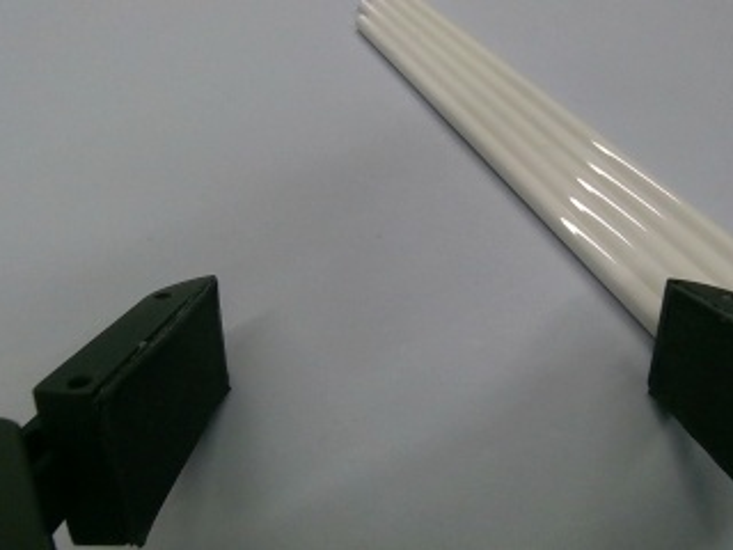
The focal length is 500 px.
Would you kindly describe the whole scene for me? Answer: A glossy, off-white ridged object, like a row of slim rods side by side, runs diagonally across the upper right of a plain light grey surface. Two black gripper fingers reach in from the lower left and the right edge. Nothing is held between them.
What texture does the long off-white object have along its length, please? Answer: Smooth, glossy lengthwise ridges
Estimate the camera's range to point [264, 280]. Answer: Somewhere near 107 millimeters.
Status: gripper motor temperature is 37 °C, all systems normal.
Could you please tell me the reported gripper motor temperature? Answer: 37 °C
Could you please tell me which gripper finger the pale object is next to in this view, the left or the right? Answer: The right finger
